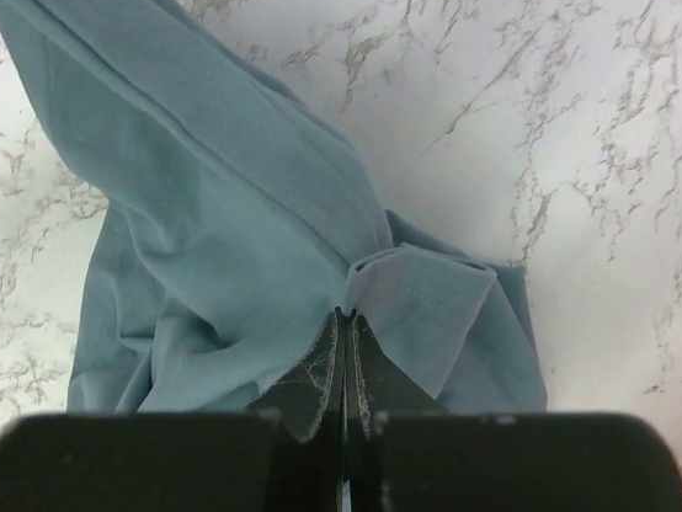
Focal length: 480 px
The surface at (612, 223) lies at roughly 11.4 in from the camera.
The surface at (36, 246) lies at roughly 12.4 in from the camera.
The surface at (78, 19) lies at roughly 5.7 in from the camera.
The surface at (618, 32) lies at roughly 11.3 in from the camera.
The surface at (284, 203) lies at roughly 6.1 in from the camera.
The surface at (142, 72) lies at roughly 5.8 in from the camera.
